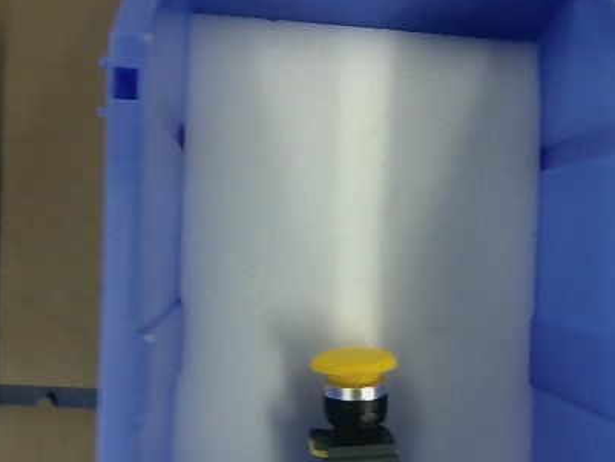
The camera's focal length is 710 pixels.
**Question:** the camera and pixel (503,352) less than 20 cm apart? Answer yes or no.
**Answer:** no

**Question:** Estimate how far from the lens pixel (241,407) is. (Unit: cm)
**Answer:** 33.6 cm

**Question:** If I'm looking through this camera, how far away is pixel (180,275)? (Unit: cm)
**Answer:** 33.5 cm

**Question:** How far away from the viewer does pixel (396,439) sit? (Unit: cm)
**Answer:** 34.0 cm

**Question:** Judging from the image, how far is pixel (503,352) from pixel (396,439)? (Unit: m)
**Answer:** 0.068 m

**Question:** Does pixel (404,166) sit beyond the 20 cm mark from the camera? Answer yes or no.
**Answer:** yes

